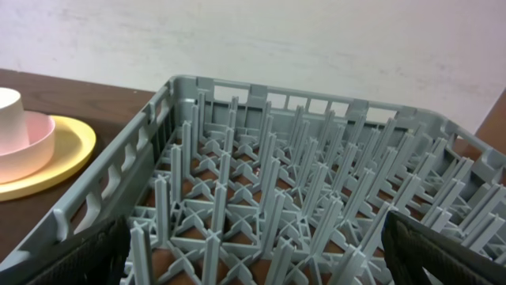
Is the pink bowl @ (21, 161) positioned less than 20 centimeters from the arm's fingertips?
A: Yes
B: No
B: No

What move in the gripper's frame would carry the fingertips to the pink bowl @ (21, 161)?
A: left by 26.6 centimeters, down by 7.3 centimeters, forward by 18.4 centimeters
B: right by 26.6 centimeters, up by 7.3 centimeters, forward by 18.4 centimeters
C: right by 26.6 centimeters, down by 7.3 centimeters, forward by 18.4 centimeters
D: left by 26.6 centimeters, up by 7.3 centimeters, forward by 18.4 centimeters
A: left by 26.6 centimeters, down by 7.3 centimeters, forward by 18.4 centimeters

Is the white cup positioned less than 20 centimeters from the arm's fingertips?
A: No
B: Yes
A: No

